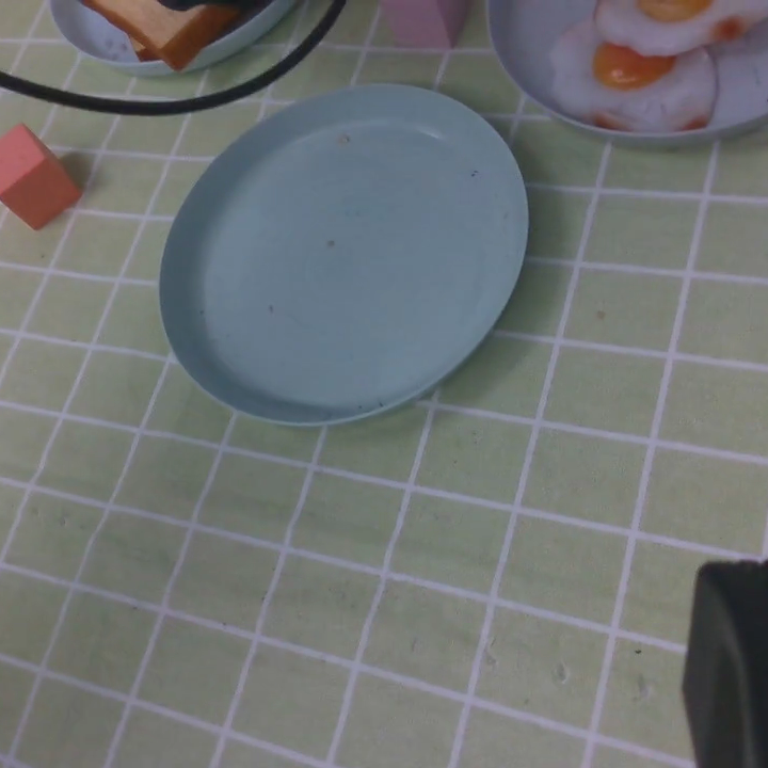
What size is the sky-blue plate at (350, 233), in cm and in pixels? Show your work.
Physical size ≈ 18.5 cm
Opposite edges: (208, 392), (482, 118)
Size in the image = √((482 - 208)² + (392 - 118)²) = 387 px
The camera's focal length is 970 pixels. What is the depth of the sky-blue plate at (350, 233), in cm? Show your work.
Distance from the camera = focal length × physical size / size in the image = 970 × 18.5 / 387 = 46.4 cm
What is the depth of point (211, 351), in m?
0.47
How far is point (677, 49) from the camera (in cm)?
44.7
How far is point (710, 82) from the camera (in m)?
0.45
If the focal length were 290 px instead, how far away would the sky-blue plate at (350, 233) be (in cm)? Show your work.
Distance from the camera = focal length × physical size / size in the image = 290 × 18.5 / 387 = 13.9 cm
